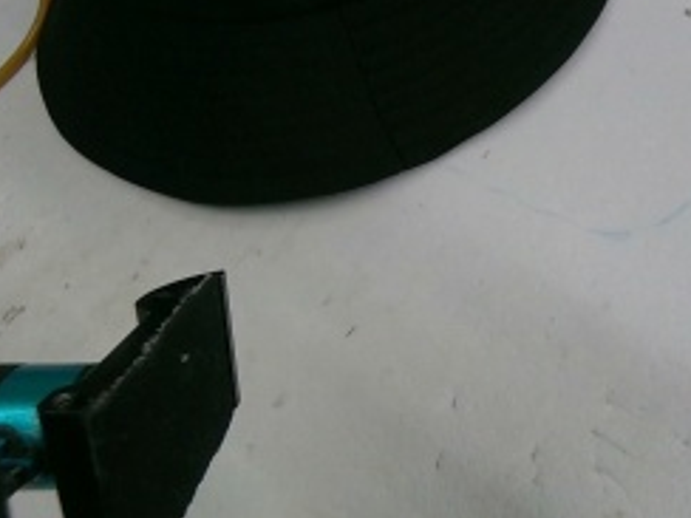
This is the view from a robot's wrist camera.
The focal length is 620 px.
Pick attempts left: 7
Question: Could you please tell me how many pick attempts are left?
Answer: There are 7 pick attempts left.

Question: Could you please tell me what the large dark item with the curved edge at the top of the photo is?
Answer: It looks like a black hat with a wide brim.

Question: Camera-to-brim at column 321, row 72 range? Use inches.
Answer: 9.1 inches from the camera.

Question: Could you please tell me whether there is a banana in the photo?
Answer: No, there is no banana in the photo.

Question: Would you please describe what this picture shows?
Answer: The picture shows part of a black hat on a scuffed white surface, with a black gripper part and a shiny teal piece at the lower left and a bit of a yellowish curved object at the upper left corner.

